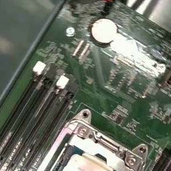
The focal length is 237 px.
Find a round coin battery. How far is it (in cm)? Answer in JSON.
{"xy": [103, 30], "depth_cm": 19.0}
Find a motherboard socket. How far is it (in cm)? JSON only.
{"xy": [136, 155], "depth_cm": 19.1}
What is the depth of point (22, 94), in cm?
19.0
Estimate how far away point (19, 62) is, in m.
0.183
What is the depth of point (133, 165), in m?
0.190
